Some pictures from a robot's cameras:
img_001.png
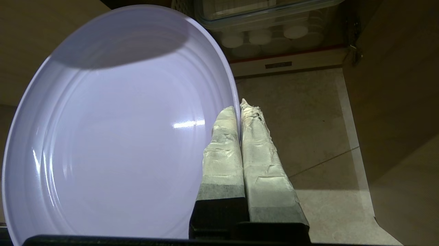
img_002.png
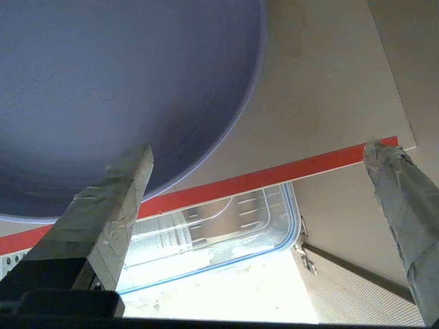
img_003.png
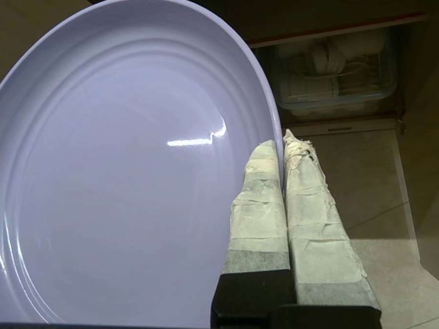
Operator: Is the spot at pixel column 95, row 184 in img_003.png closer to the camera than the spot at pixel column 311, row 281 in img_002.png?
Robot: Yep.
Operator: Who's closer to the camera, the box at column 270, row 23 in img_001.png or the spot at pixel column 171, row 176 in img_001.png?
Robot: The spot at pixel column 171, row 176 in img_001.png.
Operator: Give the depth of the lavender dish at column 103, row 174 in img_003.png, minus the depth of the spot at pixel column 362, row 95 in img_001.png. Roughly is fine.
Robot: -29 centimeters.
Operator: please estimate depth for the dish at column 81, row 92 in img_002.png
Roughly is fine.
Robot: Approximately 17 centimeters.
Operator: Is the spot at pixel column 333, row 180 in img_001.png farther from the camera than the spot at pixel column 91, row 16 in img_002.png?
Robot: Yep.
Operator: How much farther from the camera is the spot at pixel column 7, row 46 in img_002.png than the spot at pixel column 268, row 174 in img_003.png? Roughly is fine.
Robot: 7 centimeters.
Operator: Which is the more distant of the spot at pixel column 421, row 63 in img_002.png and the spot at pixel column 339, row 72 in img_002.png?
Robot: The spot at pixel column 339, row 72 in img_002.png.
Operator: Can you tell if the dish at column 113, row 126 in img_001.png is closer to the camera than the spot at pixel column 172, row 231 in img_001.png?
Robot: Nope.
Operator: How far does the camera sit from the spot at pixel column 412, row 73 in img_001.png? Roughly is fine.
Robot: Approximately 30 centimeters.
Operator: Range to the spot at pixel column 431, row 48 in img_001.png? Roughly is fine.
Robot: Approximately 25 centimeters.
